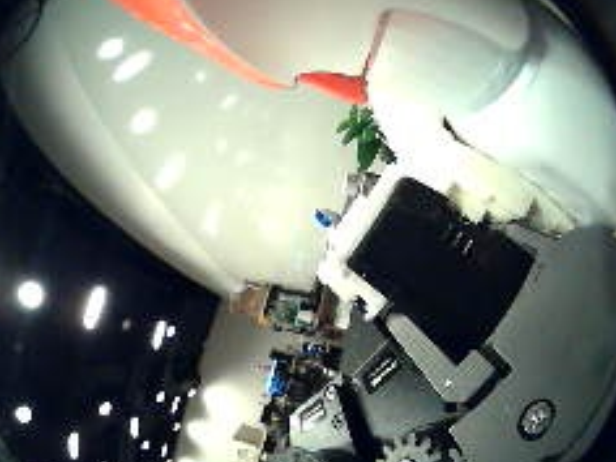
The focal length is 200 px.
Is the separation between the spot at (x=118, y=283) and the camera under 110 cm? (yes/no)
No.

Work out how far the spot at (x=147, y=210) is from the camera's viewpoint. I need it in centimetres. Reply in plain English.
From where the picture was taken, the spot at (x=147, y=210) is about 185.5 cm away.

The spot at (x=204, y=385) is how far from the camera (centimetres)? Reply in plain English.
The spot at (x=204, y=385) lies at roughly 437.1 cm from the camera.

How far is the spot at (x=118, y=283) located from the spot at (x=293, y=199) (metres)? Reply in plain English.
The distance separating the spot at (x=118, y=283) and the spot at (x=293, y=199) is roughly 3.748 m.

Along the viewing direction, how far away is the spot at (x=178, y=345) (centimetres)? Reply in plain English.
The camera is separated from the spot at (x=178, y=345) by 403.3 cm.

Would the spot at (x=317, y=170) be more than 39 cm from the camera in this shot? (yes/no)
Yes.

